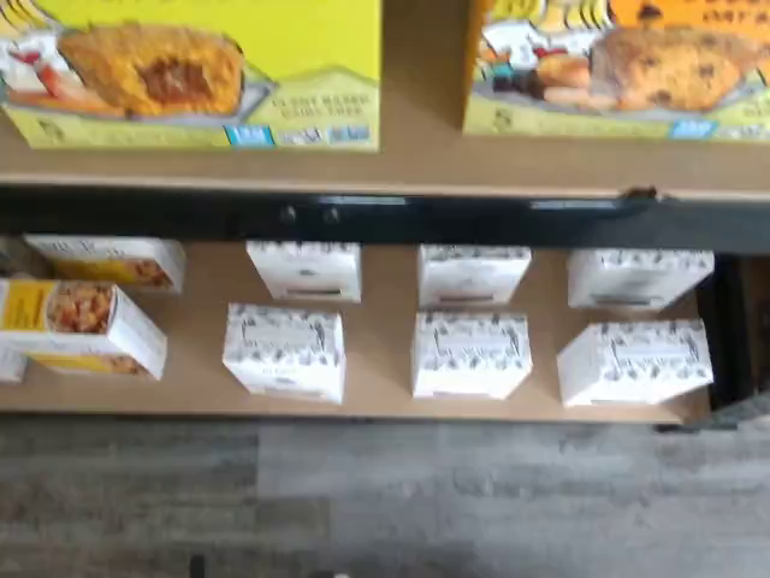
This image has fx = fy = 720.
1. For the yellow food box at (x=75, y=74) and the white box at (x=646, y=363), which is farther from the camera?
white box
